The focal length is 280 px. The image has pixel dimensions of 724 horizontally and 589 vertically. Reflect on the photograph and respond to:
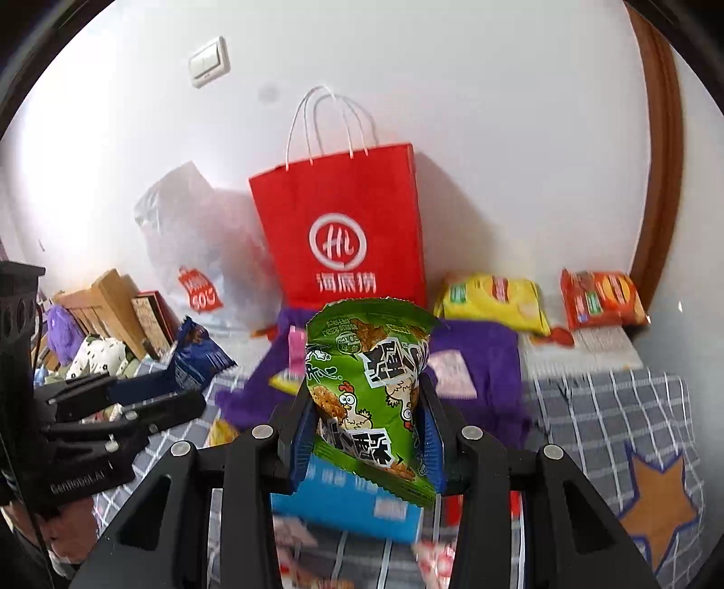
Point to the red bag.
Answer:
(349, 236)

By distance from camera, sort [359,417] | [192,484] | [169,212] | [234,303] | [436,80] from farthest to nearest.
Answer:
[234,303], [169,212], [436,80], [359,417], [192,484]

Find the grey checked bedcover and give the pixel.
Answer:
(602,408)

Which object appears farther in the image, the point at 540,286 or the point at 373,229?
the point at 540,286

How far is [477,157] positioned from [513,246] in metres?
0.167

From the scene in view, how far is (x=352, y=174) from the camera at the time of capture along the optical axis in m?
0.316

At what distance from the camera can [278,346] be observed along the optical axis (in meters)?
0.404

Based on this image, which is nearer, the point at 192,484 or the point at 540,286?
the point at 192,484

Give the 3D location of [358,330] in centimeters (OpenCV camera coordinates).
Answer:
(-0.4, 0.8, 9.5)

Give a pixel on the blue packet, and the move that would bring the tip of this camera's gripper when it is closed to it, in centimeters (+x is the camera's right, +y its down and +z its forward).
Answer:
(199,358), offset (-10.3, -0.6, 1.4)

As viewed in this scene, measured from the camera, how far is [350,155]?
301 millimetres

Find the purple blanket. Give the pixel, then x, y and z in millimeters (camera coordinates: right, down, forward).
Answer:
(480, 354), at (151, 62, 355)

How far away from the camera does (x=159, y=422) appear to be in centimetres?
10.5

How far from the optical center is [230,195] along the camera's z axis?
458 mm

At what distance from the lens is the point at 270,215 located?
0.374 meters

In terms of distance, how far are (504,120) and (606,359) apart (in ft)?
1.287

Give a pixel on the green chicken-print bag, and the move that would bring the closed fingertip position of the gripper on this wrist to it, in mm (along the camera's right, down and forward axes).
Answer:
(367,390), offset (-2, -10, -41)

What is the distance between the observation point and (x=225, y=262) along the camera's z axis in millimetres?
400

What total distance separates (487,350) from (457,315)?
0.076 meters

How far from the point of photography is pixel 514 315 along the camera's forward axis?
0.387 m

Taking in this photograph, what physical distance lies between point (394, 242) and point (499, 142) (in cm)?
23.4

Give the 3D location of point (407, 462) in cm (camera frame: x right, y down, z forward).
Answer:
(1.4, 5.7, 9.2)
